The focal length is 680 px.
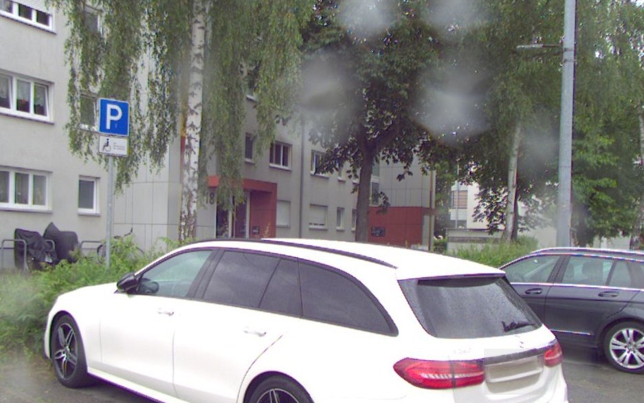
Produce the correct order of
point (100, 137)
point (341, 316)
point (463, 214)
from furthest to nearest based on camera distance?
1. point (463, 214)
2. point (100, 137)
3. point (341, 316)

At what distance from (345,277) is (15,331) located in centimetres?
435

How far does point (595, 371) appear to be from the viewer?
27.6 feet

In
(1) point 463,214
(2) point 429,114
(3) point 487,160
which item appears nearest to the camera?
(2) point 429,114

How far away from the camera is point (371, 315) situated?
4058 millimetres

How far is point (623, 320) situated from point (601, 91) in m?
12.8

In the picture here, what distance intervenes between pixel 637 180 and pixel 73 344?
36.8 m

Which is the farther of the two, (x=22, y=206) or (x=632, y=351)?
(x=22, y=206)

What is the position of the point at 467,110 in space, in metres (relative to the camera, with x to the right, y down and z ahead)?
(4.89, -2.97, 24.54)

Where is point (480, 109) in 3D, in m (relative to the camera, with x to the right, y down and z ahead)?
(5.33, -2.97, 24.49)

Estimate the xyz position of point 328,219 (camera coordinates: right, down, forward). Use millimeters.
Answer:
(298, 906, 36578)

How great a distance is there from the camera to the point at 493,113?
83.0 ft

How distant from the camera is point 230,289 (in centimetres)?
474

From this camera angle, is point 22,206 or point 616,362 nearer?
point 616,362

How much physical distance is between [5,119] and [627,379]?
16.9 m

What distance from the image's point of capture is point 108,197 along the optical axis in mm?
22241

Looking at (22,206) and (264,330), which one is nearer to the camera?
(264,330)

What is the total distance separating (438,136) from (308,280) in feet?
80.7

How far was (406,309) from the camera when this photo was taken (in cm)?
392

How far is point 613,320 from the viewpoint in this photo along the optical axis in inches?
350

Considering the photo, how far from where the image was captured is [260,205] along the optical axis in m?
25.3

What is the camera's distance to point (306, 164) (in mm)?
34312

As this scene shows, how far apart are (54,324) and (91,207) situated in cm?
1617
